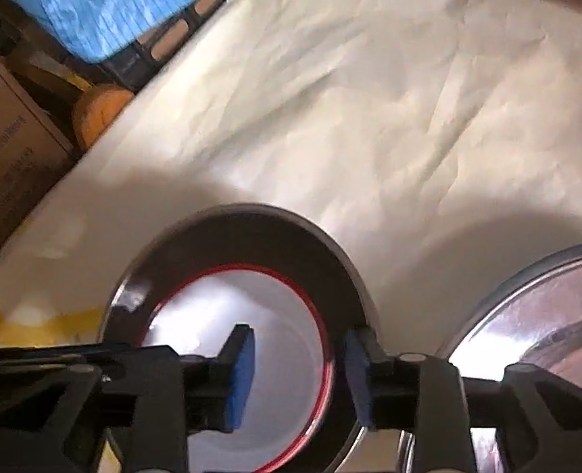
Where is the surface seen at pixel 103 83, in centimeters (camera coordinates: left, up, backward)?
(11.7, 9.4, -28.8)

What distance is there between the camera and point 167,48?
0.325 m

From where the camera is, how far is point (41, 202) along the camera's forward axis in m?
0.283

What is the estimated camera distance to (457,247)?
0.686 ft

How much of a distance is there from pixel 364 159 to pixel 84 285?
169 mm

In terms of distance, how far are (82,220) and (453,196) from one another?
20.5 centimetres

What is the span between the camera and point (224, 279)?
0.181 meters

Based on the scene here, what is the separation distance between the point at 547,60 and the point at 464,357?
0.155 m

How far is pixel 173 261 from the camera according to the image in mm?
182

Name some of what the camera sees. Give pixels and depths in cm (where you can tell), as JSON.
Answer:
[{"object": "steel bowl", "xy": [240, 234], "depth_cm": 18.0}, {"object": "white bowl", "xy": [253, 322]}]

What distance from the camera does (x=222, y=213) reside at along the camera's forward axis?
18.2 cm

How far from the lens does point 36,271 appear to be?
0.272 meters

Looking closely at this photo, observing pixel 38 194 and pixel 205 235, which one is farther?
pixel 38 194

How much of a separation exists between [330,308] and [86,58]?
0.216m

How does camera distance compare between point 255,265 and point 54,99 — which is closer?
point 255,265

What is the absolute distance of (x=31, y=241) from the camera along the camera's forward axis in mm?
275

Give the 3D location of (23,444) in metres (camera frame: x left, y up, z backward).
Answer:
(0.039, -0.030, -0.061)

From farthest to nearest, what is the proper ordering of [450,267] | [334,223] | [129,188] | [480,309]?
[129,188] > [334,223] > [450,267] > [480,309]
